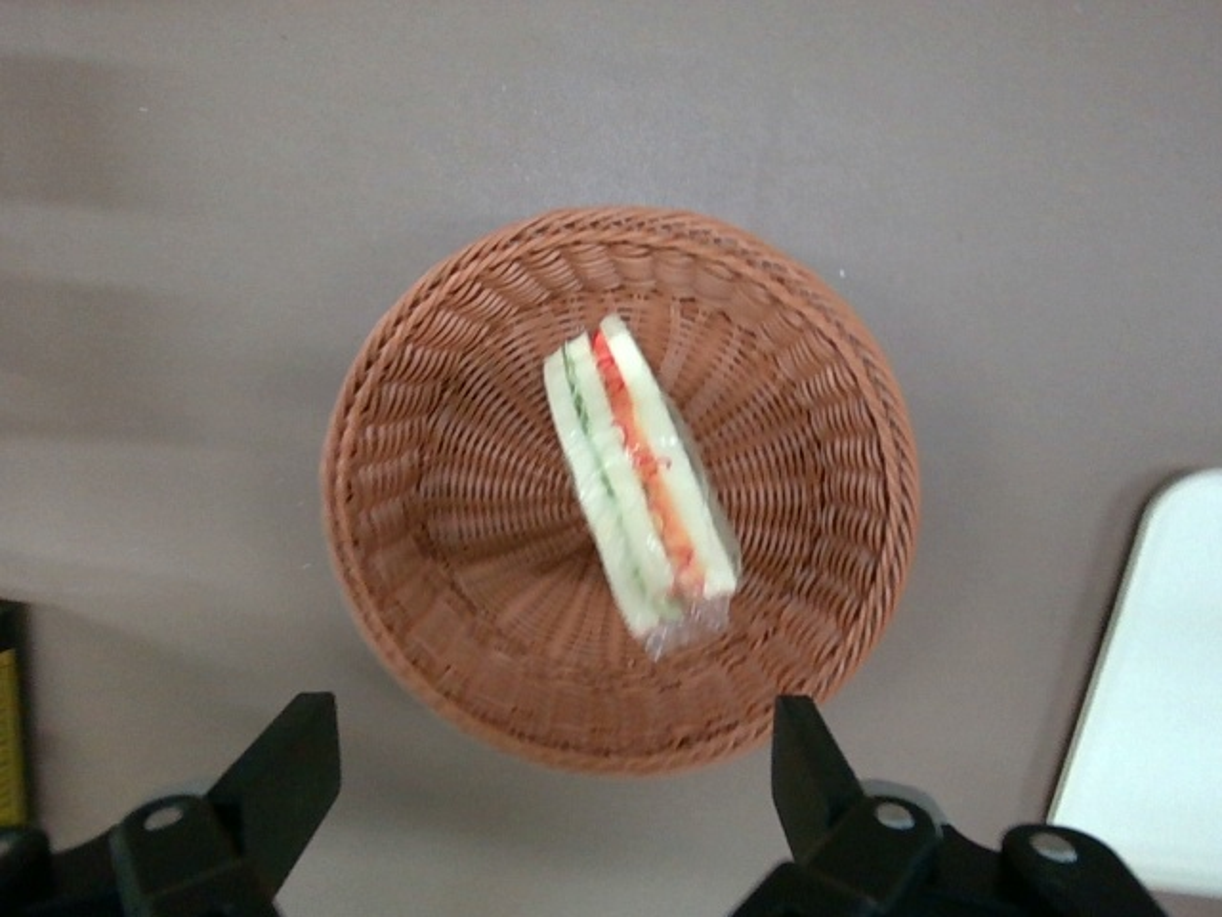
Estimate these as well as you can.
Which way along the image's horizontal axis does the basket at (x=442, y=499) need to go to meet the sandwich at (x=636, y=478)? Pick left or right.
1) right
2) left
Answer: 1) right
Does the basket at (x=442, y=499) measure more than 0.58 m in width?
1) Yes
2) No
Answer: 2) No
